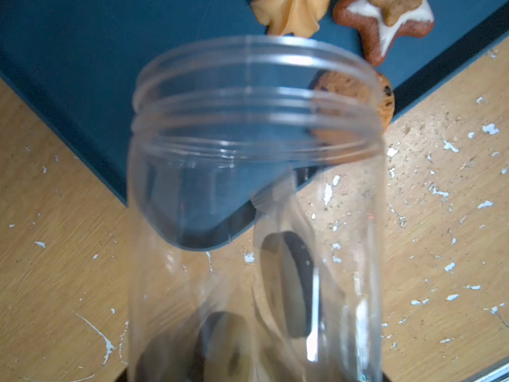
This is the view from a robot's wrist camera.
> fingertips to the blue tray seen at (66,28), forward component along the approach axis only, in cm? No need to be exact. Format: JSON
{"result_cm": 10}
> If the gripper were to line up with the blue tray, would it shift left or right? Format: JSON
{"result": "left"}
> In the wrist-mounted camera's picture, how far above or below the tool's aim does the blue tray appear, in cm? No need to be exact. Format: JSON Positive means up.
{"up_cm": 10}
